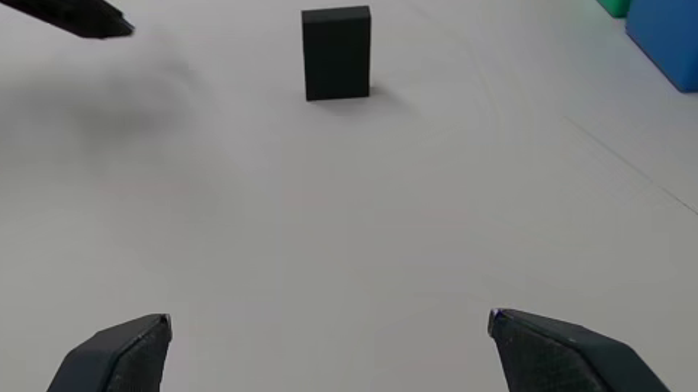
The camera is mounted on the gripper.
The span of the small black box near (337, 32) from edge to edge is 4.2 cm.
